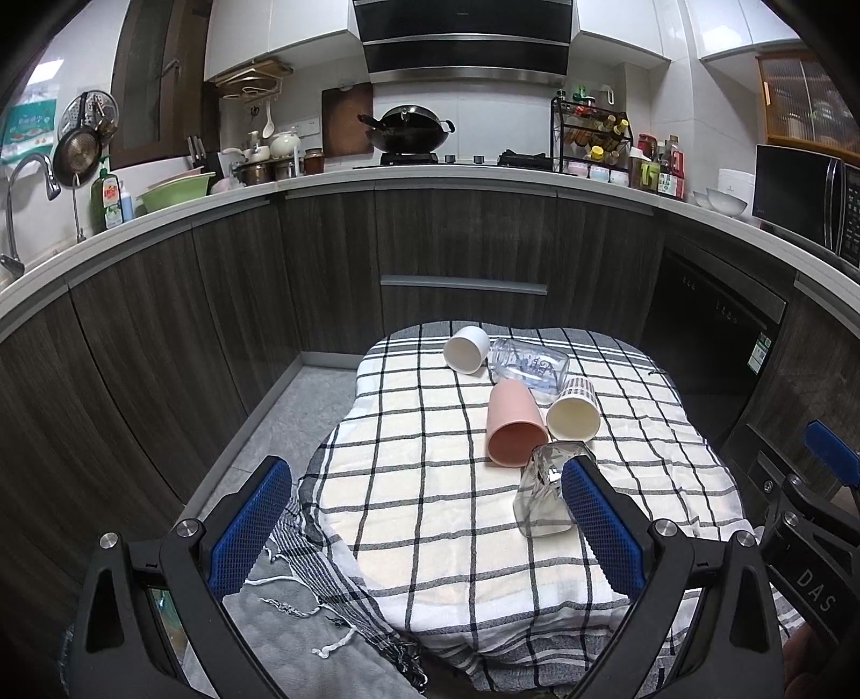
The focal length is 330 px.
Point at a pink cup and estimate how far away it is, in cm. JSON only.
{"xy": [515, 423], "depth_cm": 35.4}
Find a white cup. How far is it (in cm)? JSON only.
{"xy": [467, 350], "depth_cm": 53.4}
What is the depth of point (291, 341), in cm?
129.1
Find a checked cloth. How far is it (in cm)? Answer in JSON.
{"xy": [404, 508], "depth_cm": 33.7}
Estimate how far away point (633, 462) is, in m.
0.371
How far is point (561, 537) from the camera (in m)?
0.295
